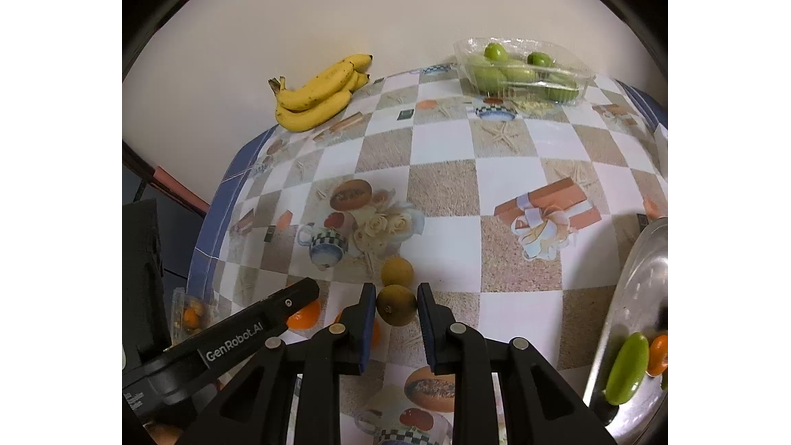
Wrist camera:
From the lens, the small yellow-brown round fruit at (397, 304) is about 0.118 m away.
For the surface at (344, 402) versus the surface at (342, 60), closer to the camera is the surface at (344, 402).
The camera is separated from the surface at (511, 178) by 0.162 m.
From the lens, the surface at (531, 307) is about 0.121 m away.
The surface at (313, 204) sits 0.241 m from the camera.
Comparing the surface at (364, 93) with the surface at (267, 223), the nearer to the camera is the surface at (267, 223).
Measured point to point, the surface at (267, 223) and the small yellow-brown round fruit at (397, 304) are 0.251 m apart.
